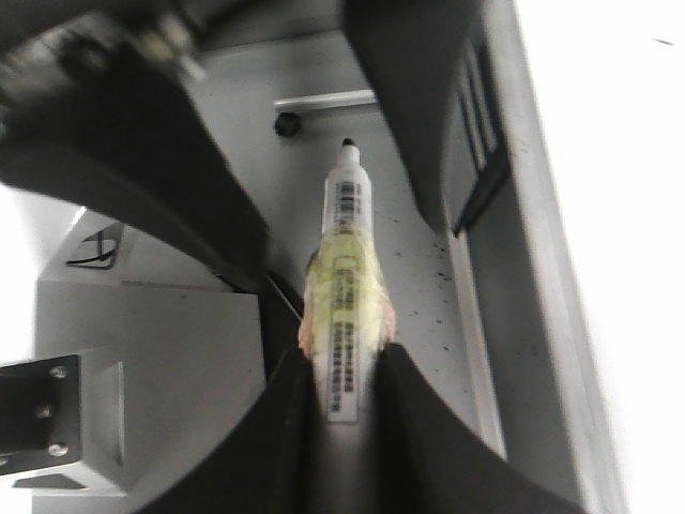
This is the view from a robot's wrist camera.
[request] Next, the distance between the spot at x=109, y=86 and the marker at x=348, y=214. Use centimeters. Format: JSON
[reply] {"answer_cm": 6.3}
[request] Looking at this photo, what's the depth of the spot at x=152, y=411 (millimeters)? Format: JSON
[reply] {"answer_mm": 587}
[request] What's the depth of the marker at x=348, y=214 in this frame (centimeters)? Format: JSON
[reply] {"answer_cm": 13.9}
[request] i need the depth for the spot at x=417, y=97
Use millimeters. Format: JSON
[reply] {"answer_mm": 97}
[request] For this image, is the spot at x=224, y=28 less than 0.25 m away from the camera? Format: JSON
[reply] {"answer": true}
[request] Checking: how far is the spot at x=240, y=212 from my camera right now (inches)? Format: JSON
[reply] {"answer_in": 5.6}
